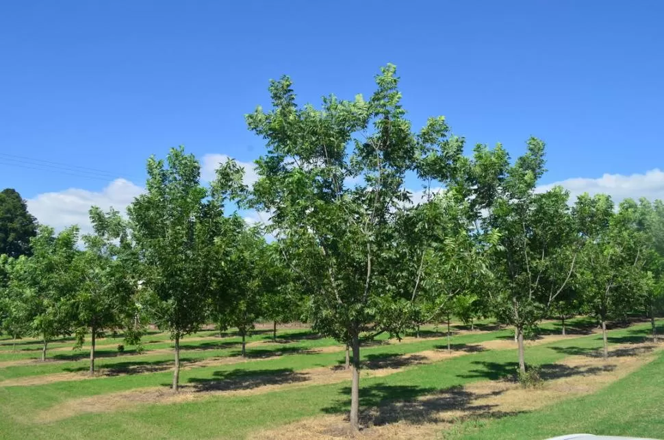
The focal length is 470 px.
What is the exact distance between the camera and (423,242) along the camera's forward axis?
12.5 metres

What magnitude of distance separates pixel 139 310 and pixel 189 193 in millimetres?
5344

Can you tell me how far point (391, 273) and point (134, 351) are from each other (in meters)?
30.8

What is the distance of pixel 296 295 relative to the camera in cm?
1309

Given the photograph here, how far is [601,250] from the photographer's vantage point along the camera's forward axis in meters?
29.1

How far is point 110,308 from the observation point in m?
25.2

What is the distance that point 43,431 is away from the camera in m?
13.5

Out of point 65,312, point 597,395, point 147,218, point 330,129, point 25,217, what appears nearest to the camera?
point 330,129

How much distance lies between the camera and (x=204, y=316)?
66.4 feet

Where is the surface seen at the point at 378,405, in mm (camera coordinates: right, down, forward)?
(1665, 6576, 16766)

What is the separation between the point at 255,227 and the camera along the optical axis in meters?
12.3

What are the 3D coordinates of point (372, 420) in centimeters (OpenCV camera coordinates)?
(119, 596, 1405)

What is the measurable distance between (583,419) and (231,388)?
14.2 m

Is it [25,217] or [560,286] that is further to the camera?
[25,217]

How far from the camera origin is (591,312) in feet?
107

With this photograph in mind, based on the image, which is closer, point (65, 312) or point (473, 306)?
point (65, 312)

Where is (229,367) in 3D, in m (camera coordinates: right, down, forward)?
(-6.08, 8.76, 28.03)

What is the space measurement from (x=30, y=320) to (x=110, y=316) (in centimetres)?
943

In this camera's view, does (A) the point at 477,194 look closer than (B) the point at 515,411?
No

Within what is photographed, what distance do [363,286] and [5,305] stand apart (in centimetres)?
3569

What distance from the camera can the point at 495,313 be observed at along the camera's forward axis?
67.9 ft

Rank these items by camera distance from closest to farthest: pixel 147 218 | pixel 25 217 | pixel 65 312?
1. pixel 147 218
2. pixel 65 312
3. pixel 25 217

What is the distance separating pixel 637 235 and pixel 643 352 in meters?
7.53
